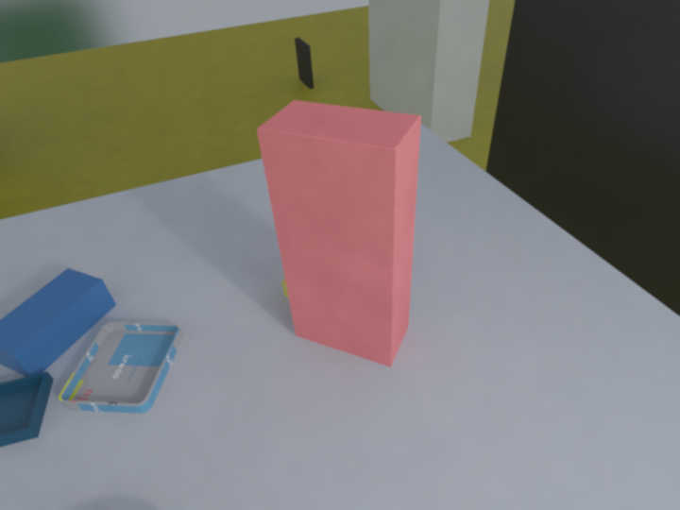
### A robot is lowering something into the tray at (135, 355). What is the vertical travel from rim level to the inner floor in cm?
1.2 cm

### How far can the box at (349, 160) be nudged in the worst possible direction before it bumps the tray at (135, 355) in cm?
12.4 cm

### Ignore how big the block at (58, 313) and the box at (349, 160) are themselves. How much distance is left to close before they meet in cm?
22.6 cm

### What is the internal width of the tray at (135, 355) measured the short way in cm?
8.4 cm

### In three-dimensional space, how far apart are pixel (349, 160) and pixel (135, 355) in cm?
32.2 cm

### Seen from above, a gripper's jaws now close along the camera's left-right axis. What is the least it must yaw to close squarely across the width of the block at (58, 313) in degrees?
27°

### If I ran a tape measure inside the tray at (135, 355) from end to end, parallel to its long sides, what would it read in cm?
9.4 cm

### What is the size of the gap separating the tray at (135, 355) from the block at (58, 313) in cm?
2.5 cm

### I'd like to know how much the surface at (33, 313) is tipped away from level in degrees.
0°

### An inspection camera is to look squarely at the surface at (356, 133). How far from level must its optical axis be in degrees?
90°

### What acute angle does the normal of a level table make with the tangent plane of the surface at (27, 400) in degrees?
90°

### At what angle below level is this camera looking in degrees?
40°

